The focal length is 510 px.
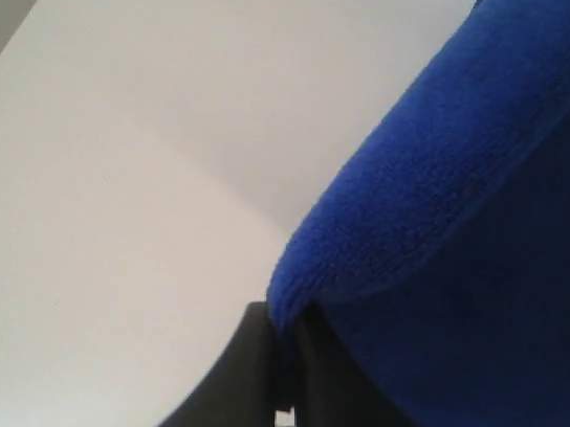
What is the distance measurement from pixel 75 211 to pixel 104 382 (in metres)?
0.098

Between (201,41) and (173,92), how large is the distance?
1.32 inches

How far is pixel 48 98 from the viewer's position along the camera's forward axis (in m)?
0.332

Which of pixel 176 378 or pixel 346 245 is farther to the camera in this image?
pixel 176 378

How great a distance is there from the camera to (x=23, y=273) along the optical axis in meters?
0.299

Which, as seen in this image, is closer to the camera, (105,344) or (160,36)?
(105,344)

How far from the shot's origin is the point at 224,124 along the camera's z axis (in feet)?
0.882

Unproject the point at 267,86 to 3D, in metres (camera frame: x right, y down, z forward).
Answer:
(-0.009, -0.066, 0.264)

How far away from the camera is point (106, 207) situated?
0.287 metres

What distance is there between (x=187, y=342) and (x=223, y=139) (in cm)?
10.3

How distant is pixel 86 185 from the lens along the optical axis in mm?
298

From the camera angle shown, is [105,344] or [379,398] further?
[105,344]

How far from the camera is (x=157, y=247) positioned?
0.266 metres

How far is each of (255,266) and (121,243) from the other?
8.3 cm

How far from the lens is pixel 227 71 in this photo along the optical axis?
0.910 feet

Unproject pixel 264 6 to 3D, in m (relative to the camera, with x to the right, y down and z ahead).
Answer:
(-0.011, -0.112, 0.278)

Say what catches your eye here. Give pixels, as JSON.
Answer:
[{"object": "blue towel", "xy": [466, 247]}]

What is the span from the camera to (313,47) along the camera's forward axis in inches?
10.18
